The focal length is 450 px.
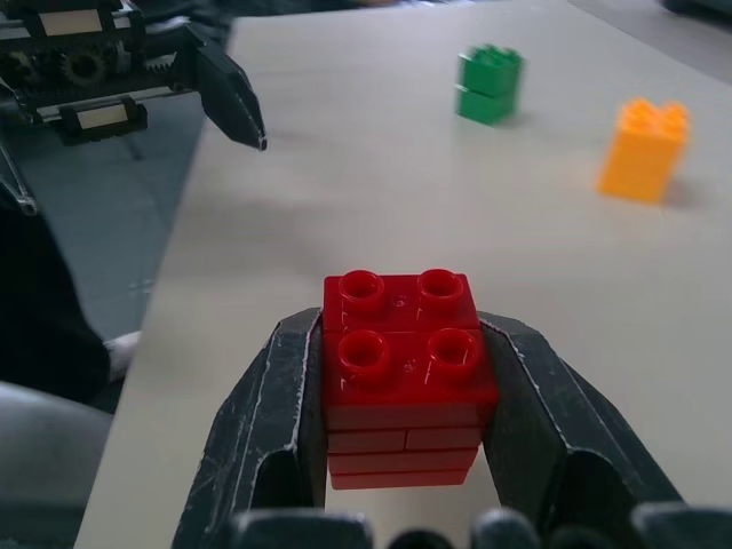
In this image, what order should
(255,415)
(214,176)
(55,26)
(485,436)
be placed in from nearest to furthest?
1. (255,415)
2. (485,436)
3. (55,26)
4. (214,176)

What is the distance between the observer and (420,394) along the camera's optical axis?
0.251ft

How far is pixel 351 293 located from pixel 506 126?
0.871 ft

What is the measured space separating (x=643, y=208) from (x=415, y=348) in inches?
8.36

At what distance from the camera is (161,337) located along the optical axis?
0.606 feet

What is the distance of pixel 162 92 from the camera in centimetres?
19.3

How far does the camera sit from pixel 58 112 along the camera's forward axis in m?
0.175

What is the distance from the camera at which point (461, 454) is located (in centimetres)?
8.9

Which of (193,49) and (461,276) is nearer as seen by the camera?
(461,276)

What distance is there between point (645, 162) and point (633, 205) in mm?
23

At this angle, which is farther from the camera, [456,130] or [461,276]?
[456,130]

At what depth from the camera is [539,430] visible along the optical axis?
6.3 centimetres

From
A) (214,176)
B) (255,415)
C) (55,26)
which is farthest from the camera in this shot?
(214,176)

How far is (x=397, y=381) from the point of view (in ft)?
0.256

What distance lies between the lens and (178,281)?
8.25 inches

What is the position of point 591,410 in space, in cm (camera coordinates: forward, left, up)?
(6.3, -3.2, -1.9)

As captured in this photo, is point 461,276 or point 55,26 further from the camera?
point 55,26

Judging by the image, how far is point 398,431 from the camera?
8.2 cm

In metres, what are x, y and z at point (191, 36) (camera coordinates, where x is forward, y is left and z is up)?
(0.183, 0.070, 0.098)

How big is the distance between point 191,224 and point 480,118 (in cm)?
20.2

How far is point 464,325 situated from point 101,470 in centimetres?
12.9

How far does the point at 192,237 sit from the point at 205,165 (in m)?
0.075

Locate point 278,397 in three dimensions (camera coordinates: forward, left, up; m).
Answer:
(0.064, 0.012, -0.018)
